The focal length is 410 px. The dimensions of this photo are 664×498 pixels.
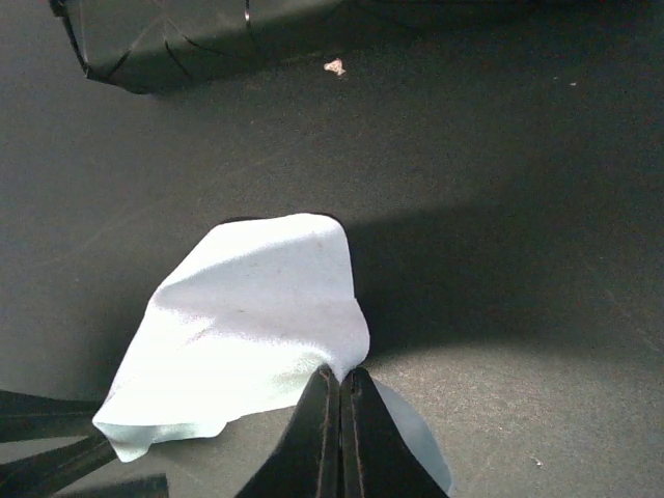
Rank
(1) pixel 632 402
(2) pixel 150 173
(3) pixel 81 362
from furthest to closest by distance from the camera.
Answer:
(3) pixel 81 362
(2) pixel 150 173
(1) pixel 632 402

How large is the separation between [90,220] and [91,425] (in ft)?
0.266

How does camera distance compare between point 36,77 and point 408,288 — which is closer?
point 408,288

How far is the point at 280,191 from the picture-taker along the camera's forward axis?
138 millimetres

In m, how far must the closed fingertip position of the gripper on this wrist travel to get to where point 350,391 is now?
0.018

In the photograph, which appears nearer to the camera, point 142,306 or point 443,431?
point 443,431

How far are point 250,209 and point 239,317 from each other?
3.9cm

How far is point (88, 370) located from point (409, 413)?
141mm

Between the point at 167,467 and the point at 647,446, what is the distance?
0.174m

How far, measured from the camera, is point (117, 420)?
0.150m

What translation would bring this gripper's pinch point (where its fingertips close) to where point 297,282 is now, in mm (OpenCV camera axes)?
(-13, -23, 38)

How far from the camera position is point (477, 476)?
130 mm

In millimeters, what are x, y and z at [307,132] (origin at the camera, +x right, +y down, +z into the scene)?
(-7, -38, 132)

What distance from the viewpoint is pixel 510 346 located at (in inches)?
4.79

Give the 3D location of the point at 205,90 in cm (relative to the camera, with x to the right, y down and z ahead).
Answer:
(-4.3, -5.6, 14.1)

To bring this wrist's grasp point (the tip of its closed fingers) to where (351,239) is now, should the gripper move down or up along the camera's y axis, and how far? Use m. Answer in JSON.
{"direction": "up", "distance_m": 0.037}

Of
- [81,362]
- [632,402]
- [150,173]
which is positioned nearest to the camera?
[632,402]

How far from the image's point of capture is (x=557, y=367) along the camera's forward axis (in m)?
0.118

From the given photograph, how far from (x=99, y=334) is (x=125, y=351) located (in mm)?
15

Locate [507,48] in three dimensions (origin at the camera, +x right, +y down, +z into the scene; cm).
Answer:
(5.0, -5.6, 11.1)

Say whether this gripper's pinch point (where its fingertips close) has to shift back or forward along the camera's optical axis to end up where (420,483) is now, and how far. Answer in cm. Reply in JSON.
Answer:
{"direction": "back", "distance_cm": 4.5}

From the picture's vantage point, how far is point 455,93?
0.117m

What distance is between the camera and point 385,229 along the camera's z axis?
12.9cm

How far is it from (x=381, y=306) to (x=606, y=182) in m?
0.073

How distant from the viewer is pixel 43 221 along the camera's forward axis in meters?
0.175

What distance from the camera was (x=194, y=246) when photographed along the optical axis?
0.498 ft

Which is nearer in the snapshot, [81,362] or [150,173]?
[150,173]
